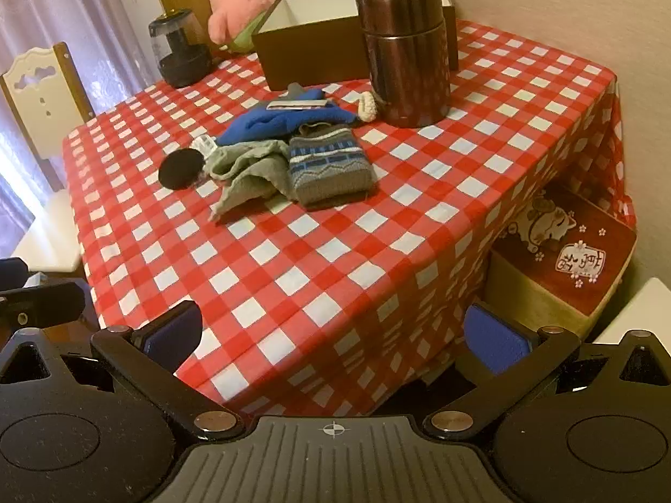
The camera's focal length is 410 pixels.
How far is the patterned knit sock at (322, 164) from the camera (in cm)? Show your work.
Real size: about 9.7 cm
Edges: (288, 174), (365, 153)
Size in the image = sqrt((365 - 288)^2 + (174 - 153)^2) = 80 px
Distance = focal length * real size / size in the image = 410 * 9.7 / 80 = 49.7 cm
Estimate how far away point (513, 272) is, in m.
0.626
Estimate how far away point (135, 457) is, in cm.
4.4
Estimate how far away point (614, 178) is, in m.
0.657
